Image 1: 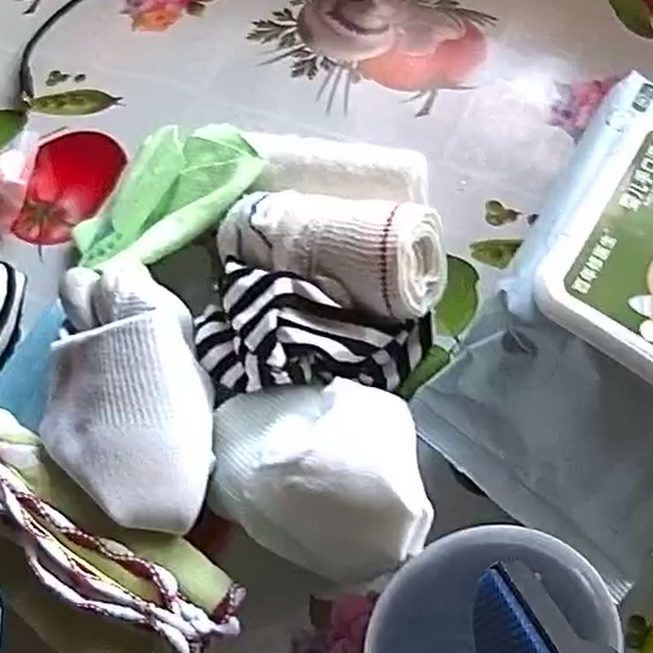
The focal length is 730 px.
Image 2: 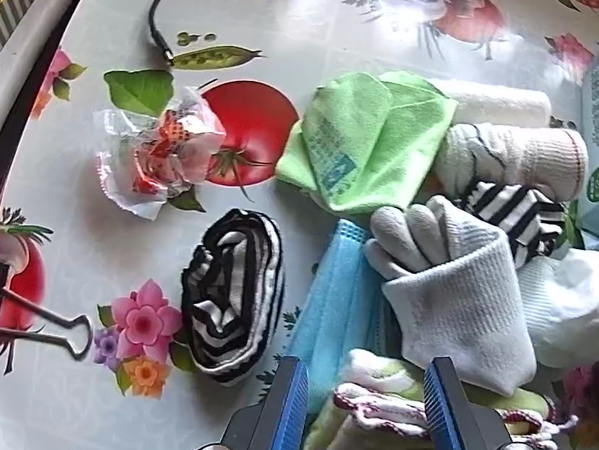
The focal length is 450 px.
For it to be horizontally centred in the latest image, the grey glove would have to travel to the left.
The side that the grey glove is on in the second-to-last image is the left.
